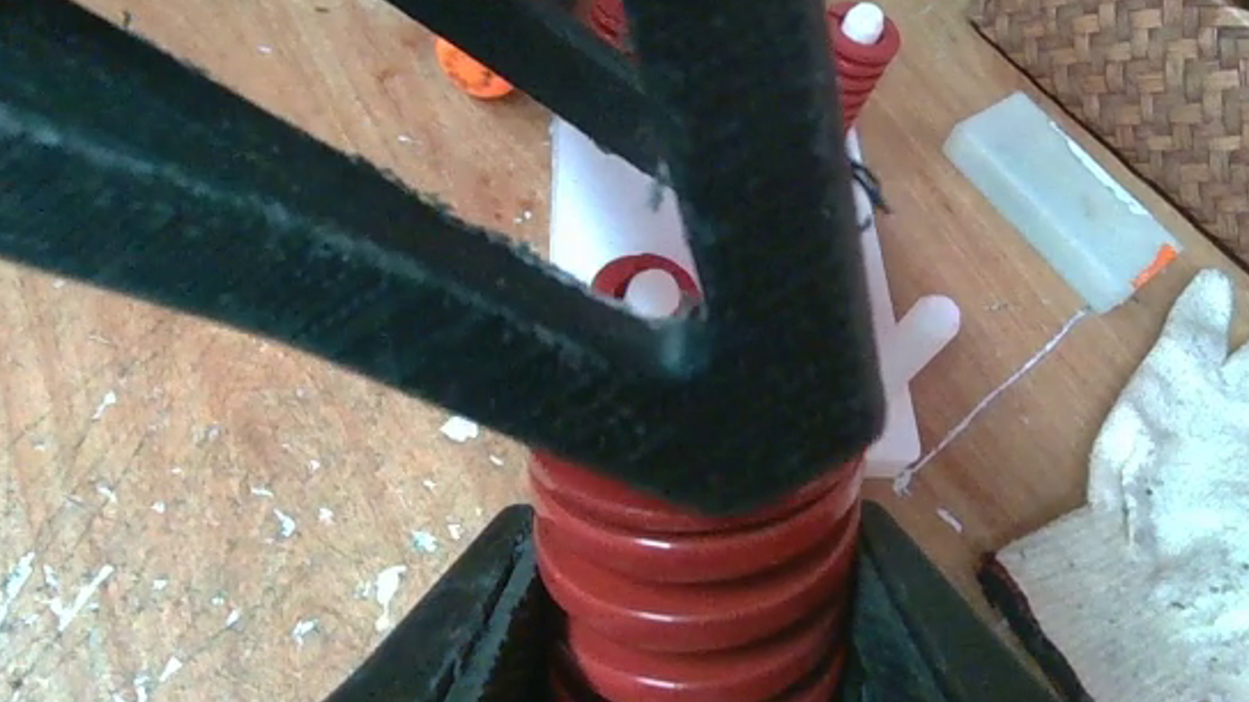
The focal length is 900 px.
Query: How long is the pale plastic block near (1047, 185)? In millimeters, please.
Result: Approx. 95 mm.
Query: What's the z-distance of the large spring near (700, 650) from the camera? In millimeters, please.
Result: Approx. 70 mm.
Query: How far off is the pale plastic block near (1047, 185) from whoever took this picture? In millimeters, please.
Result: Approx. 371 mm.
